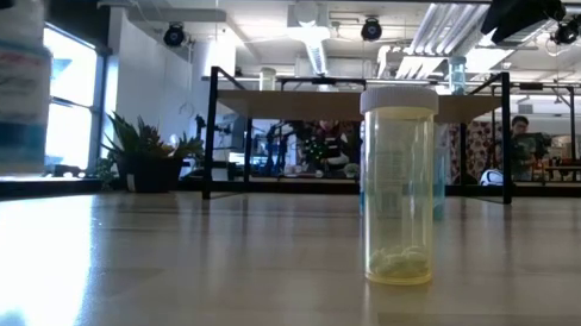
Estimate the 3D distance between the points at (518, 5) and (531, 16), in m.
0.05
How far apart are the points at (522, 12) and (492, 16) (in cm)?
5.6
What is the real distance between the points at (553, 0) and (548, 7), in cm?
2.6
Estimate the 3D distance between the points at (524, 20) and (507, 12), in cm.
5.1
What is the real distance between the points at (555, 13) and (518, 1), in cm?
9.7
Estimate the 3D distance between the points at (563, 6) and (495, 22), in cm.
11.4
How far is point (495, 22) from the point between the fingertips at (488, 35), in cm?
3.2
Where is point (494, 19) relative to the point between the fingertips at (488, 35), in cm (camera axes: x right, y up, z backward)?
-0.2, 1.3, 3.0
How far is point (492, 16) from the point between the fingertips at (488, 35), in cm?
3.4
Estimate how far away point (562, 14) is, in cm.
57.2
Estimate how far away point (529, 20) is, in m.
0.55
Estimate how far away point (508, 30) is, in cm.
56.2
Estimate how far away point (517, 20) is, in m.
0.56
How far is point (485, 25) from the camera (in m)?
0.55
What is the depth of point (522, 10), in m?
0.56
